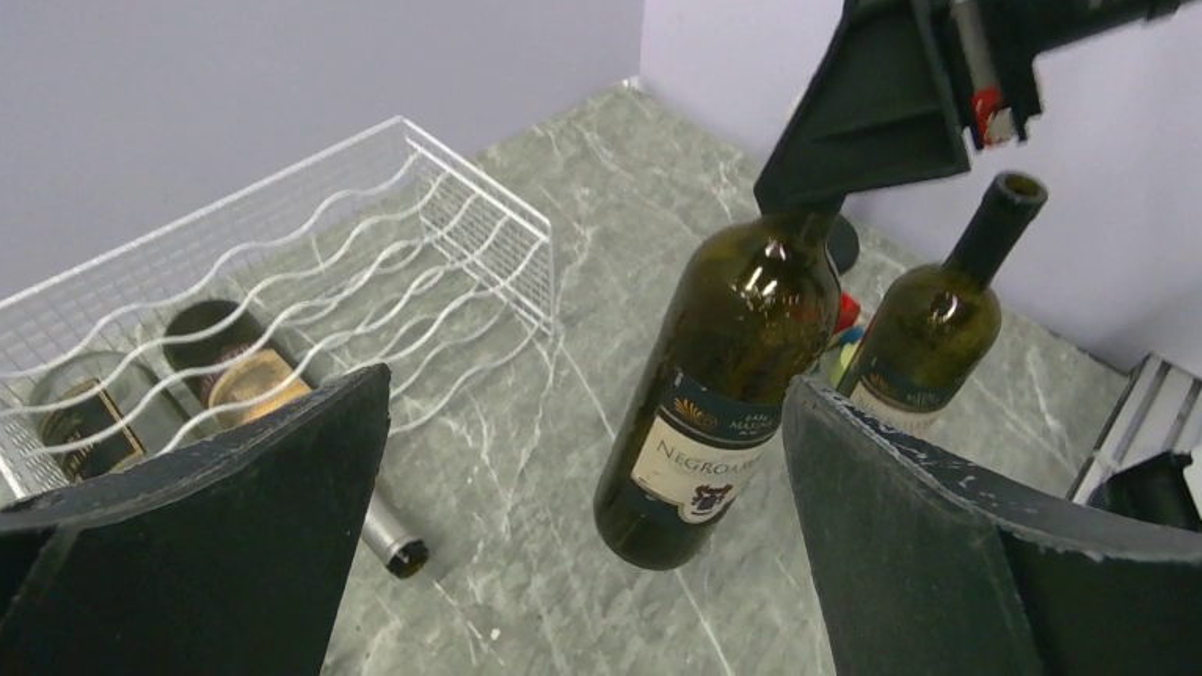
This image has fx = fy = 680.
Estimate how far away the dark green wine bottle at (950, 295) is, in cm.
42.3
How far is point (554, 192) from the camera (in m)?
0.798
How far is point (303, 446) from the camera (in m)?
0.107
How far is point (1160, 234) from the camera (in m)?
0.619
